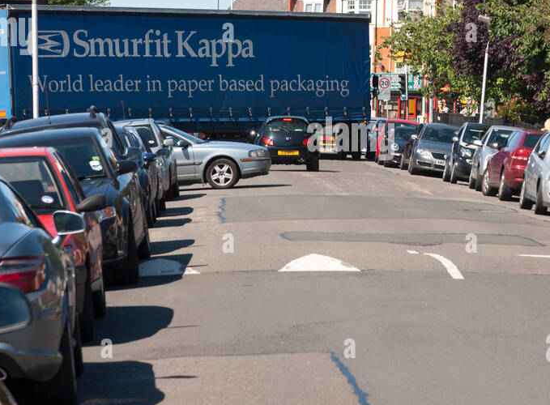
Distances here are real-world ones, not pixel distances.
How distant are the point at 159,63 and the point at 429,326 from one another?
1366 inches

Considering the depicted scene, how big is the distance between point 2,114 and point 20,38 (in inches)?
95.0

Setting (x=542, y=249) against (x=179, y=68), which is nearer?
(x=542, y=249)

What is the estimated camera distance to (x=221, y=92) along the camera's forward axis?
151ft

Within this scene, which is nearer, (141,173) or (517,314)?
(517,314)

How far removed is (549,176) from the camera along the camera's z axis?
26307 millimetres

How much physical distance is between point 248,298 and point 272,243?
5.09 metres

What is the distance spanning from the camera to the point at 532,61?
156ft

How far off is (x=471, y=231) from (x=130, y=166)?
722 cm

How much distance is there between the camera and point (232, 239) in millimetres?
18635

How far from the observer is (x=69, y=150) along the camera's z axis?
15.0m

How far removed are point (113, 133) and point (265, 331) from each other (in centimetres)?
834

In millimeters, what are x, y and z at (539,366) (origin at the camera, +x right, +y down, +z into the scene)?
(1763, 1094, 9119)

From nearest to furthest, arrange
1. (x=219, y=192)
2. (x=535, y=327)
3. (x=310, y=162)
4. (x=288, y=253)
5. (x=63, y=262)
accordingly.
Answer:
(x=63, y=262) → (x=535, y=327) → (x=288, y=253) → (x=219, y=192) → (x=310, y=162)

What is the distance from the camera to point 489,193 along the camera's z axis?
33.2m

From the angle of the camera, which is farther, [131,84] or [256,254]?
[131,84]

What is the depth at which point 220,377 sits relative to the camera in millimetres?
8852

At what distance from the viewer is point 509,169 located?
3066 cm

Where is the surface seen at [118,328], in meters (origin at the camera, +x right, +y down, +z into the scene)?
(-1.26, 1.02, 11.26)

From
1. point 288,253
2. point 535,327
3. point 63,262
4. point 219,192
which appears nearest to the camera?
point 63,262

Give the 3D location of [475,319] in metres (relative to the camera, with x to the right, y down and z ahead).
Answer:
(1.65, 0.96, 11.26)

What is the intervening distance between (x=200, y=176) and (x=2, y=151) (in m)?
19.4

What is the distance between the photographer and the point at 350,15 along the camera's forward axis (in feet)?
157
